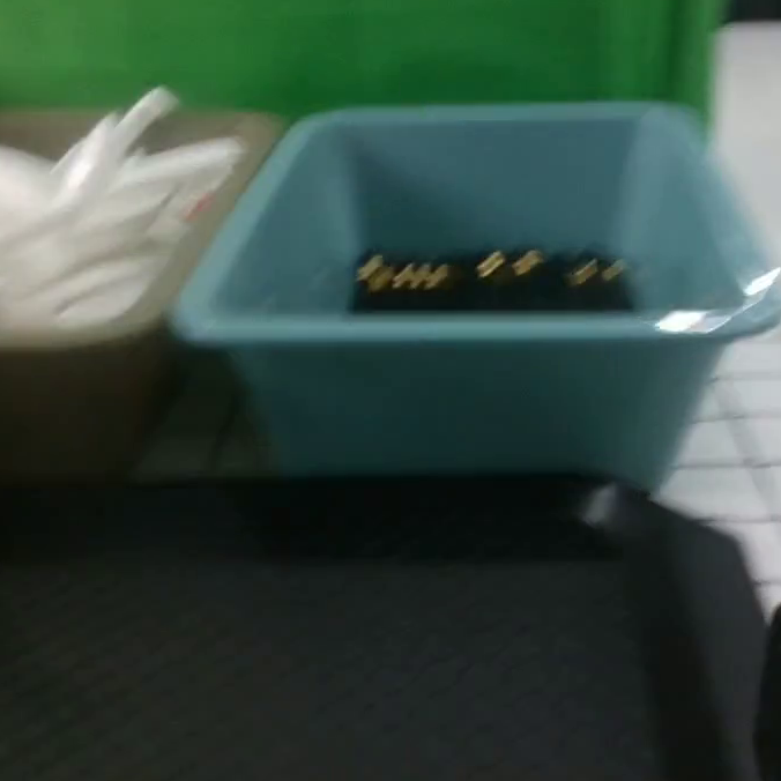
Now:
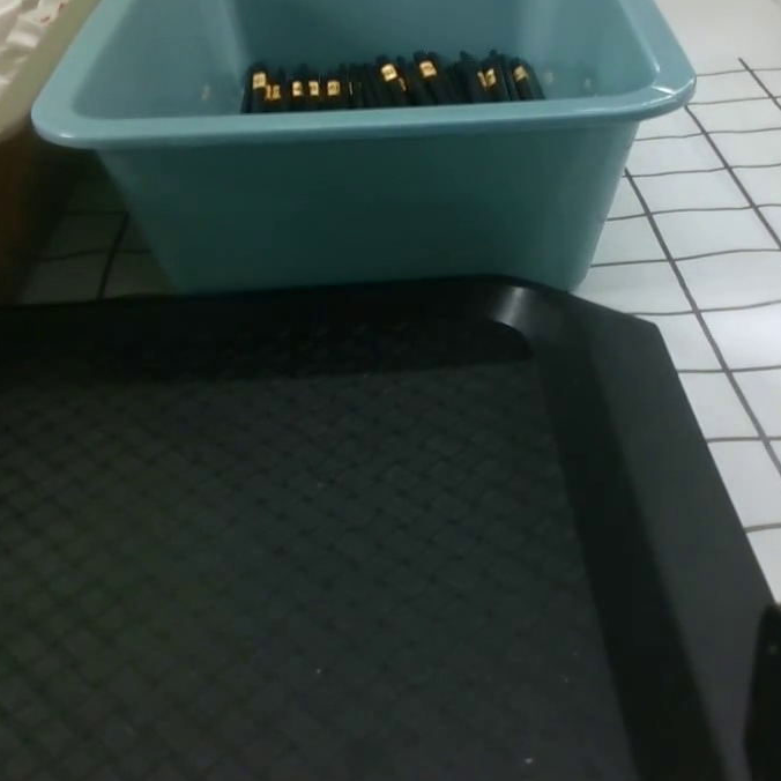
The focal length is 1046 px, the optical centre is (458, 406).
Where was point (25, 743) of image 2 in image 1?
out of view
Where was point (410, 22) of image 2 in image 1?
[516, 215]
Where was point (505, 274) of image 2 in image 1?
[592, 471]
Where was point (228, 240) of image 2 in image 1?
[334, 430]
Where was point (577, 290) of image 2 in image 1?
[660, 491]
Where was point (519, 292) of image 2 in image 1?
[604, 494]
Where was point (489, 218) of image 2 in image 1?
[580, 423]
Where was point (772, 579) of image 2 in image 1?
out of view
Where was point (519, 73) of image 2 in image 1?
[615, 267]
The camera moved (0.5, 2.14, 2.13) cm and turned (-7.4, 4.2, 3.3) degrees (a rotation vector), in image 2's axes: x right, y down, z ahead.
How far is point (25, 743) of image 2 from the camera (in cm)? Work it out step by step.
Match in image 1: out of view, so can't triangulate
Estimated depth ≈ 26.6 cm
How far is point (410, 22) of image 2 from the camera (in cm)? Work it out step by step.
Match in image 1: (516, 215)
Lens distortion: small
With the camera's turn undone = (516, 215) rotated by (7.4, -4.2, -3.3) degrees = (424, 71)
Parallax in y = 71 - 22 = 49 px
Pixels from centre = 71 - 406 = -335 px
Depth = (focal length × move down - pixels from centre × move ahead) / parallax = (1046 × 2.14 - (-335) × 2.13) / 49 = (2238.44 - (-713.55)) / 49 = 2951.99 / 49 = 60.2 cm
